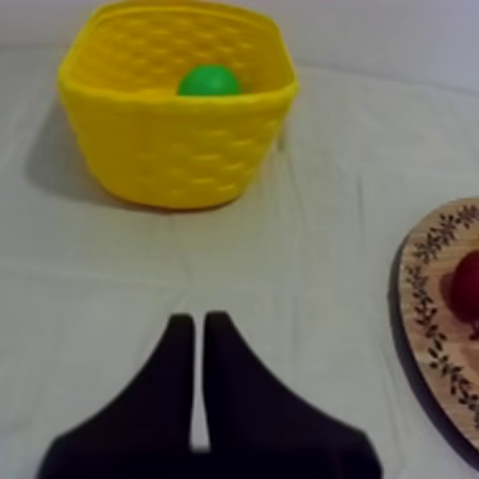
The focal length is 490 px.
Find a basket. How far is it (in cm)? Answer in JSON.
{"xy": [176, 148], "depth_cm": 36.8}
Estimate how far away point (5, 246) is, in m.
0.397
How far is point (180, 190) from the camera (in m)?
0.404
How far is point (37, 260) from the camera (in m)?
0.387
